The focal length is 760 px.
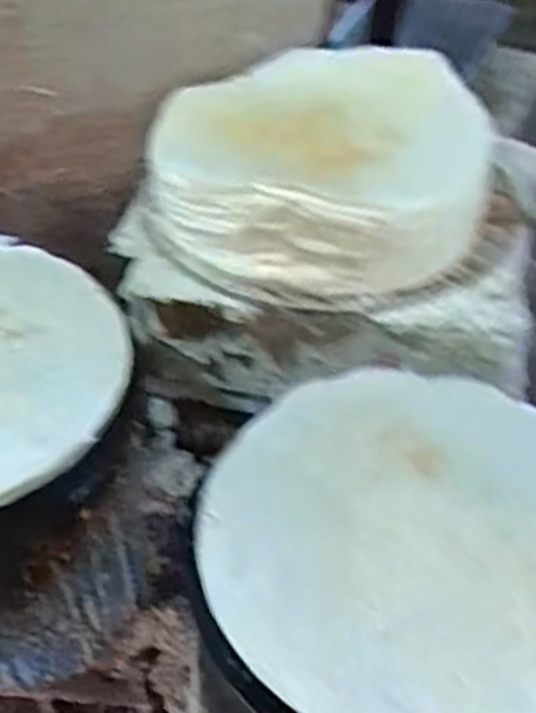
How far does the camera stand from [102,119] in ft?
3.760

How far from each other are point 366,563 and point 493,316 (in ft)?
1.133

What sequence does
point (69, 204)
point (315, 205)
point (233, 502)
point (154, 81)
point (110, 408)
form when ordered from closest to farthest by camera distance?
point (233, 502) < point (110, 408) < point (315, 205) < point (154, 81) < point (69, 204)

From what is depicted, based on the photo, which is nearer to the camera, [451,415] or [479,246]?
[451,415]

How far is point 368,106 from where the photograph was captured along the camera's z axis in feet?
3.017

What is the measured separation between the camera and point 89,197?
125.2 centimetres

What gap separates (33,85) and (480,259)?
0.623 meters

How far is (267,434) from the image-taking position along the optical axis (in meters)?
0.699

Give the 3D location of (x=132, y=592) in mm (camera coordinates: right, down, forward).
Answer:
(-178, 314, 961)

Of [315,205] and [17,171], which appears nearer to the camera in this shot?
[315,205]

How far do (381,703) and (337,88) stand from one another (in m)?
0.679

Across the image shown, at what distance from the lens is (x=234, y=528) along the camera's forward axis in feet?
2.081

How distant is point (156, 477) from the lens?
1.184 m

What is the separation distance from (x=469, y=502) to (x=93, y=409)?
13.82 inches

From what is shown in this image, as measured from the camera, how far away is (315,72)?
3.131 feet

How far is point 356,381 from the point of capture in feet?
2.449

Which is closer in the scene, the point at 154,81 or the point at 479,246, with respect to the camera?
the point at 479,246

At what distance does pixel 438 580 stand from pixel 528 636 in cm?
7.9

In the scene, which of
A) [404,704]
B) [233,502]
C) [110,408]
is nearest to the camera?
[404,704]

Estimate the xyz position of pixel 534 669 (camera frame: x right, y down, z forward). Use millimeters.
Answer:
(199, 235, 557)

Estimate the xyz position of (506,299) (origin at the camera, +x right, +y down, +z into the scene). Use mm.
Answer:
(251, -52, 870)

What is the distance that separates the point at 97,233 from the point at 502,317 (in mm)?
713

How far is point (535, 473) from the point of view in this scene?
0.676 m
